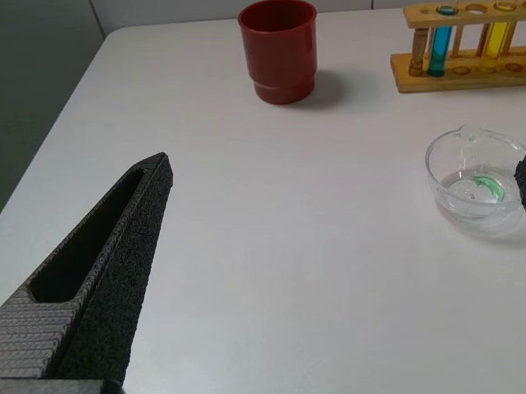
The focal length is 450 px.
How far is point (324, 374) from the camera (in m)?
0.293
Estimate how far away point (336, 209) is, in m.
0.388
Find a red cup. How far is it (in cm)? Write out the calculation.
Pixel: (283, 43)
Opposite edges: (245, 51), (315, 51)
Apparent size = 315 - 245 = 70 px
Physical size ~ 7.2 cm
Distance from the camera = focal length * physical size / apparent size = 450 * 7.2 / 70 = 46.3 cm
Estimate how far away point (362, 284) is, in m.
0.336
